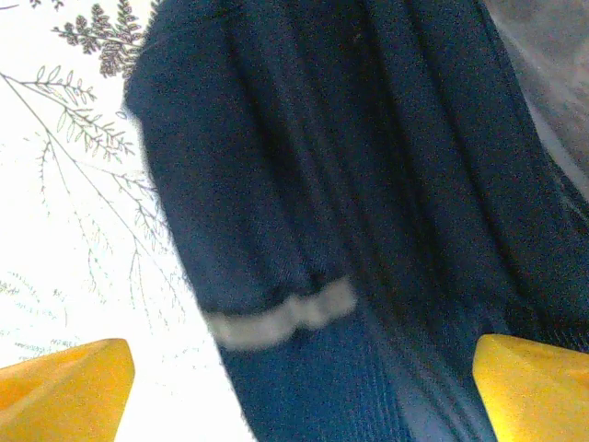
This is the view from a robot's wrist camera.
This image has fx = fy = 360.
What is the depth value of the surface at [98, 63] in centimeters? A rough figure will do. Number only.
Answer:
16
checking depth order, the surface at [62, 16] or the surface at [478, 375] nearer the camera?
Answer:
surface at [478, 375]
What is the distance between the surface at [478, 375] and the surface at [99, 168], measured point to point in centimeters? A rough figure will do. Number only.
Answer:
17
